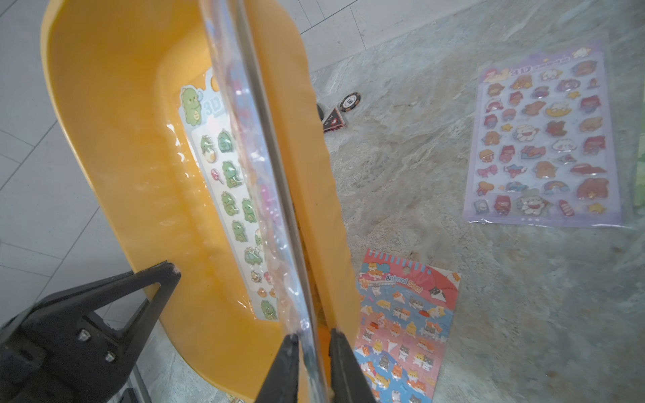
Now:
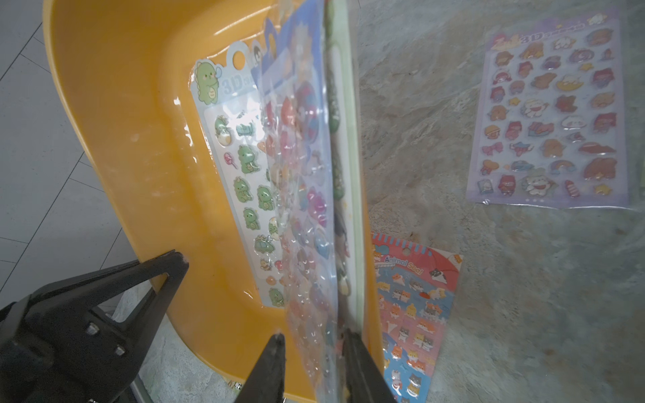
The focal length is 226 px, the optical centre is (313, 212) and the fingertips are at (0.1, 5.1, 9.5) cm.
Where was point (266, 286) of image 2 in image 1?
[258, 298]
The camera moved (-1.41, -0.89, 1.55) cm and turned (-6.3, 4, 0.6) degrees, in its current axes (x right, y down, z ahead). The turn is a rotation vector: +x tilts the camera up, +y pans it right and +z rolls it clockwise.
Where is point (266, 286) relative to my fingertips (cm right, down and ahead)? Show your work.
In image 1: (258, 298)
Lens distortion: small, but non-square pixels can throw off triangulation
Depth ≈ 22.5 cm
Right of the camera ≈ -4.6 cm
Down from the camera ≈ 6.8 cm
From the fingertips = (right, down, depth) − fingertips = (-4.6, 6.8, 22.5) − (0.1, 5.1, 9.5) = (-4.7, 1.7, 13.0) cm
Between the fingers? no
